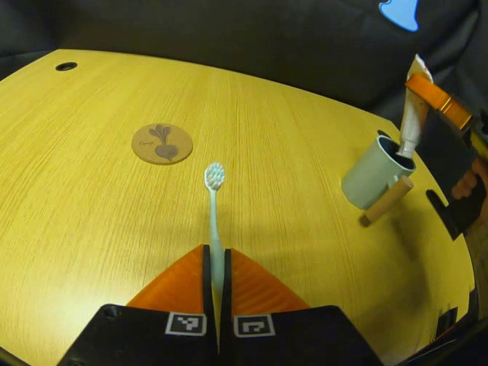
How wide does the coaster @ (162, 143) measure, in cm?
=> Looks like 8.4 cm.
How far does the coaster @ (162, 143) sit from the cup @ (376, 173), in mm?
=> Straight line: 291 mm.
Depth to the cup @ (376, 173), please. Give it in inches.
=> About 10.1 in.
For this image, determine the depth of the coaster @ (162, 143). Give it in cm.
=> Its depth is about 30.8 cm.
